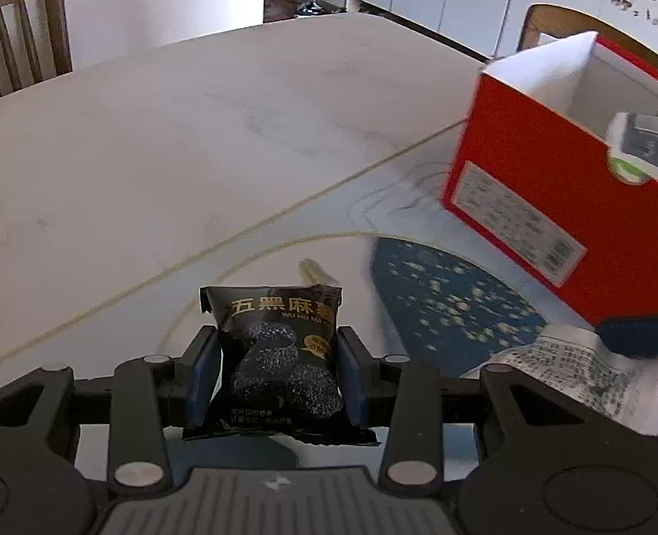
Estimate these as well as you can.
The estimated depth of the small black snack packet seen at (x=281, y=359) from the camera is 12.0 cm.
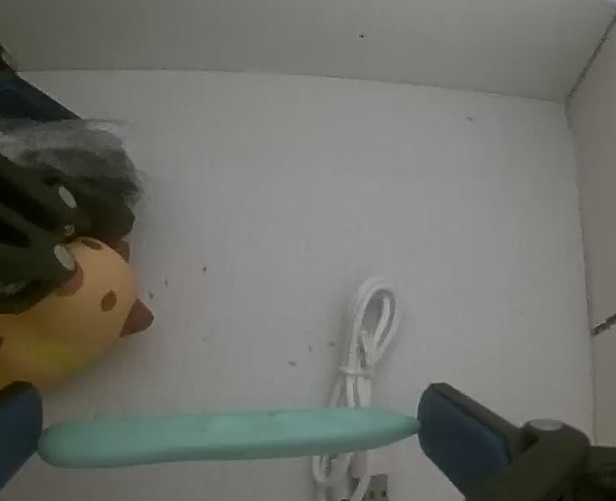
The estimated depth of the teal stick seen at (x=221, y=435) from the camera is 10.4 cm.
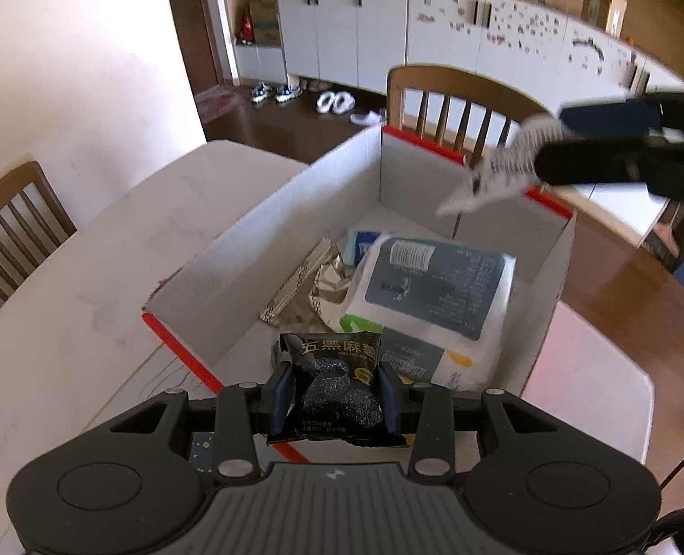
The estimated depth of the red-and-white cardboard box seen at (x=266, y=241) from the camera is 26.6 cm.
